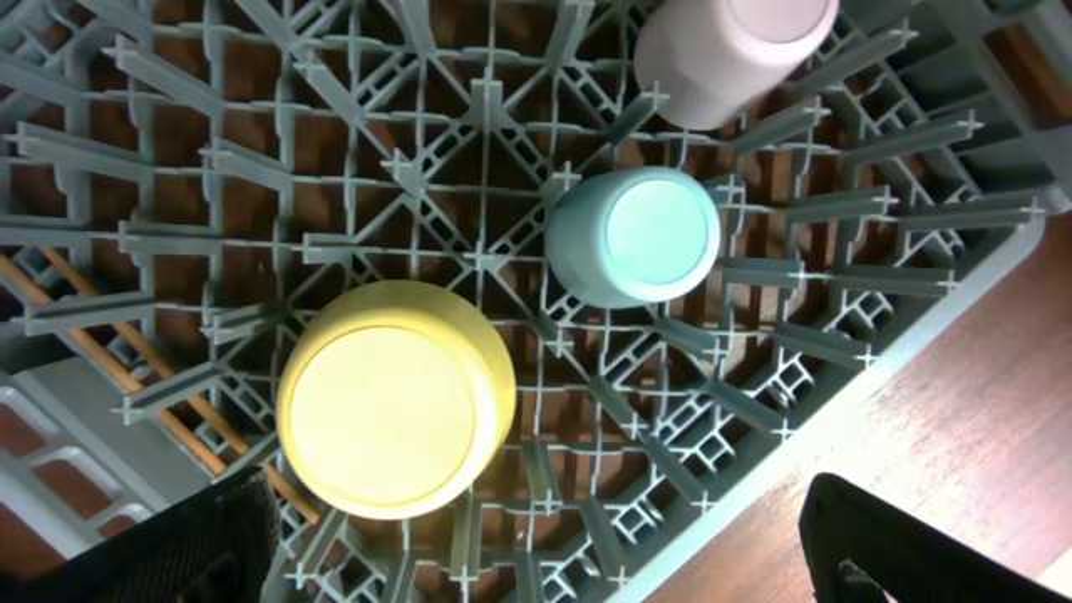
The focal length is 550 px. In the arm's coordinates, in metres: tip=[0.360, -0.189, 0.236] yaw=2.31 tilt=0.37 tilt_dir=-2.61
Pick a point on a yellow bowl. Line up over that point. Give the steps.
Yellow bowl: at (396, 386)
Where the gripper would land: (502, 344)
Gap right in the image ≈ -0.047 m
Gap up in the image ≈ -0.013 m
Image right, in the arm's axes = (cos(yaw), sin(yaw)) = (cos(2.31), sin(2.31)) = (-0.674, 0.739)
Image up, in the arm's axes = (-sin(yaw), cos(yaw)) = (-0.739, -0.674)
Move = gap right * image right + gap up * image up = -0.047 * (-0.674, 0.739) + (-0.013) * (-0.739, -0.674) = (0.041, -0.026) m
Goal = tip + move = (0.360, -0.189) + (0.041, -0.026) = (0.401, -0.215) m
Length of the move = sqrt(0.041^2 + (-0.026)^2) = 0.049 m
Already lined up (within 0.02 m)? 0.049 >= 0.02, so no
